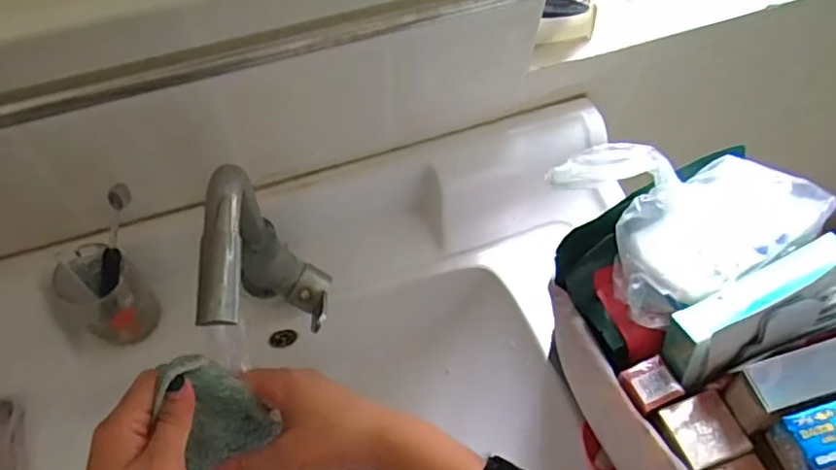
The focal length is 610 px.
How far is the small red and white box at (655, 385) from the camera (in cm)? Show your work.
Endpoints: (628, 397), (671, 374)
Actual size ≈ 3.2 cm
Size in the image = sqrt((671 - 628)^2 + (397 - 374)^2) = 49 px
Distance from the camera = focal length * actual size / size in the image = 610 * 3.2 / 49 = 39.8 cm
